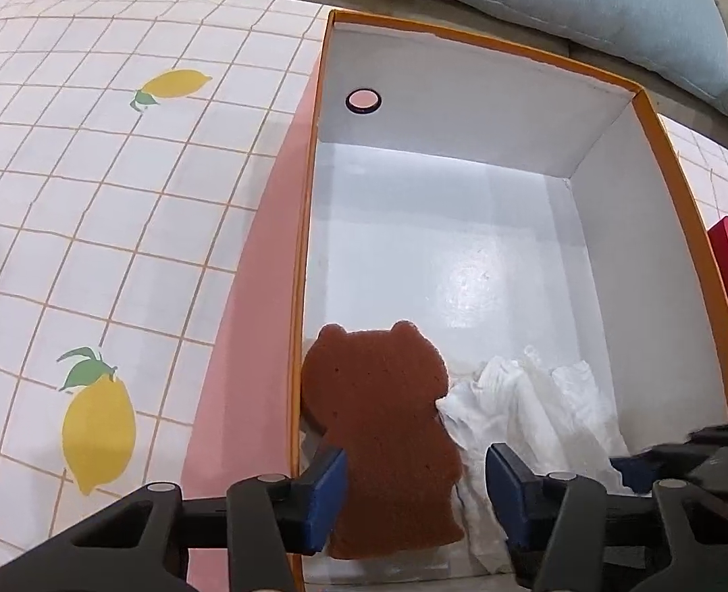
**Distance of the spot at pixel (x=394, y=146) from the lens (centimeters)?**
The spot at pixel (x=394, y=146) has a depth from the camera of 36.0 cm.

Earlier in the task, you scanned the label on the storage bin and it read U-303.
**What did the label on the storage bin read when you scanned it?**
The label on the storage bin read U-303.

**How far back is the spot at pixel (x=538, y=130) relative to the orange-rimmed box at (x=672, y=172), as seen by the camera (centimeters)?**
From the viewpoint, the spot at pixel (x=538, y=130) is farther than the orange-rimmed box at (x=672, y=172) by approximately 7.7 cm.

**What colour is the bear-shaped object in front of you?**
Brown

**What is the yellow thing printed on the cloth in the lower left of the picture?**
It is a printed lemon with green leaves.

**Checking: how far is the spot at pixel (x=212, y=402) from my camera right now (centimeters)?**
The scene depth at the spot at pixel (x=212, y=402) is 26.8 cm.

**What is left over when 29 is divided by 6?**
The remainder is 5, since 6 times 4 is 24.

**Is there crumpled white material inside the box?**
Yes, there is.

